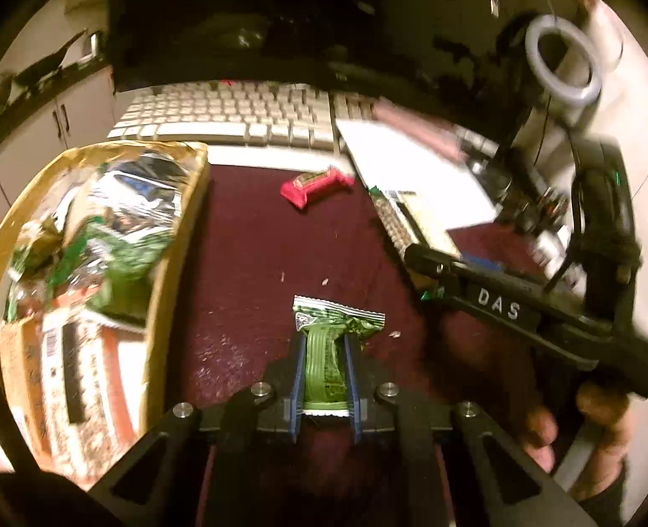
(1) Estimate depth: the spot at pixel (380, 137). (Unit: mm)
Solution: 284 millimeters.
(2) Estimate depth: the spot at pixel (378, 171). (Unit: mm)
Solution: 258 millimeters.
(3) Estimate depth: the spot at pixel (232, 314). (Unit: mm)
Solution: 152 millimeters.
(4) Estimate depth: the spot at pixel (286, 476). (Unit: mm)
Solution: 101 millimeters.
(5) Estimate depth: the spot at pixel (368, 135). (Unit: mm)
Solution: 280 millimeters.
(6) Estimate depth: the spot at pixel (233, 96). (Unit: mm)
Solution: 269 millimeters.
